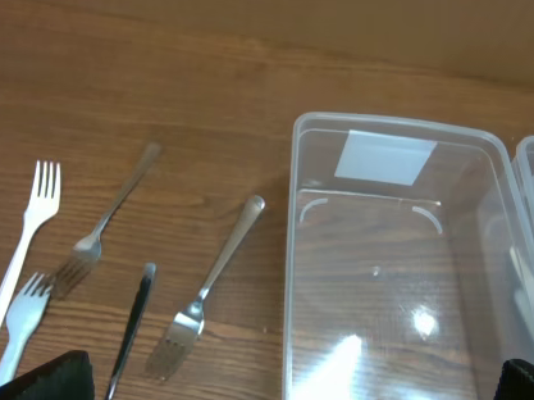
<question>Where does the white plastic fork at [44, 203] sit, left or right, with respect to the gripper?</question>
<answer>left</answer>
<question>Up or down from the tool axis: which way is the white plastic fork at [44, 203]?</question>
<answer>down</answer>
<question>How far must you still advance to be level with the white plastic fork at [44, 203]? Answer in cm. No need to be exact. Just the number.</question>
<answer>28</answer>
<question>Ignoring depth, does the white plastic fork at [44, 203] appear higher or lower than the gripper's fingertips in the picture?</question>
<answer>higher</answer>
